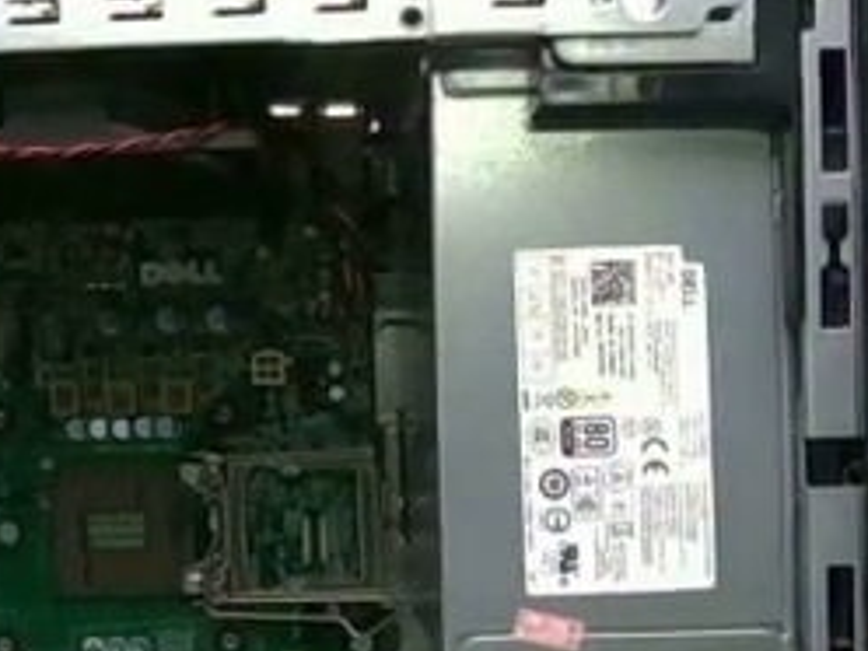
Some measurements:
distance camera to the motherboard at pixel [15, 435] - 45.8 centimeters.
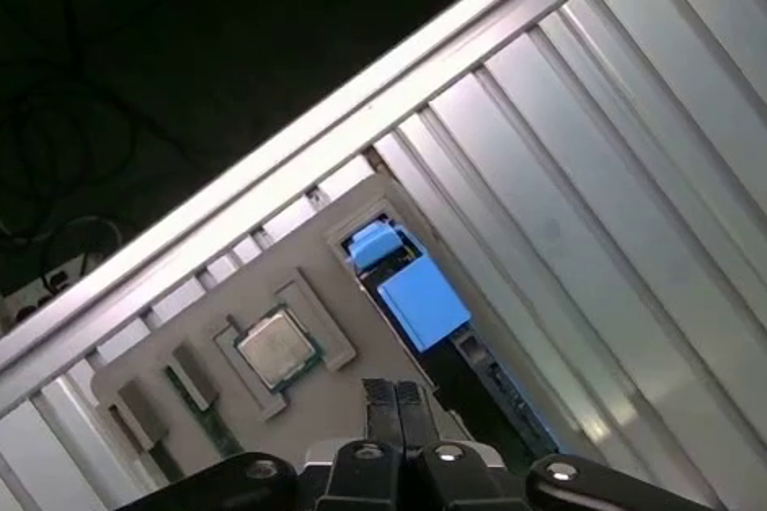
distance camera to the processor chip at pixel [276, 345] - 35.0 centimeters.
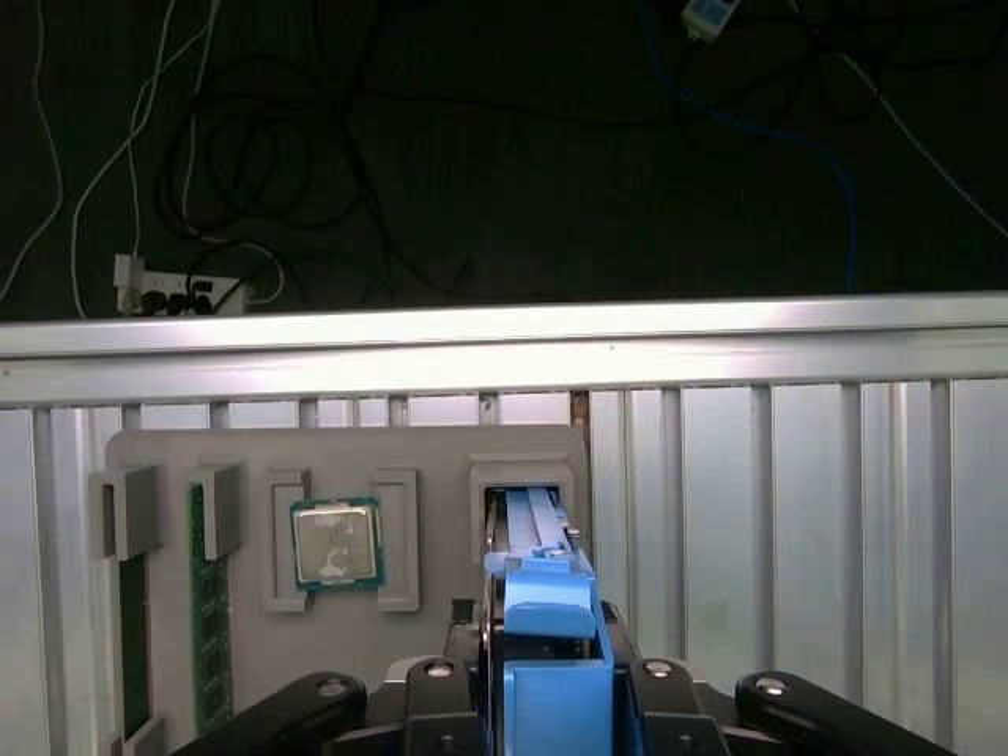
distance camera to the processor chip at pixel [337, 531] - 25.5 centimeters.
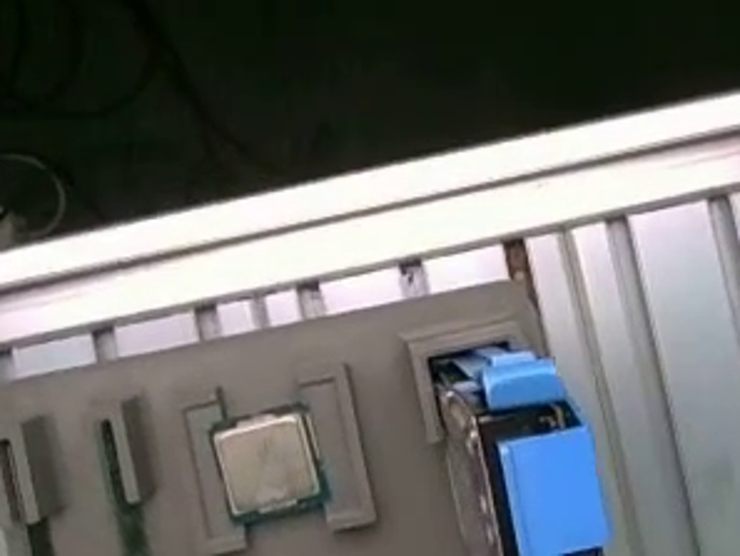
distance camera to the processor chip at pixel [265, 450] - 35.1 centimeters.
